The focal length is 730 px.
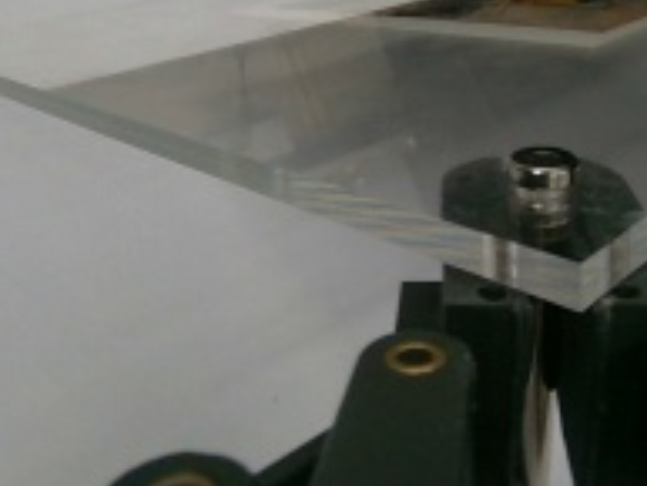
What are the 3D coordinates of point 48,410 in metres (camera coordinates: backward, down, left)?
(-0.161, 0.034, 0.054)

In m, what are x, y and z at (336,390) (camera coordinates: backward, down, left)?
(-0.171, 0.034, -0.004)

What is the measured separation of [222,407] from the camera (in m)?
0.165

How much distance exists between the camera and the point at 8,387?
0.538ft

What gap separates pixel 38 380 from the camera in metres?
0.166

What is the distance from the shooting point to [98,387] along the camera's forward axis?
166mm

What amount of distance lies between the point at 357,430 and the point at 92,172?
0.560 feet

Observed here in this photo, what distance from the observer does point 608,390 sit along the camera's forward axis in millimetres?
74

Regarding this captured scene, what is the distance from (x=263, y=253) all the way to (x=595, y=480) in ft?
0.437

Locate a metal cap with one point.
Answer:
[544,165]

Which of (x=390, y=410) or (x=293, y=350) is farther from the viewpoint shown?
(x=293, y=350)

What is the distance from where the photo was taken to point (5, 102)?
0.774ft

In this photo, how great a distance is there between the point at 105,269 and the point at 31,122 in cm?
6.6

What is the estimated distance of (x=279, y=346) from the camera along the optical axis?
17.8 centimetres

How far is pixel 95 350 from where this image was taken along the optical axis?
6.80 inches

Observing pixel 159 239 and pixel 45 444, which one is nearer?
pixel 45 444

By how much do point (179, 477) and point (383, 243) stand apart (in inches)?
5.89
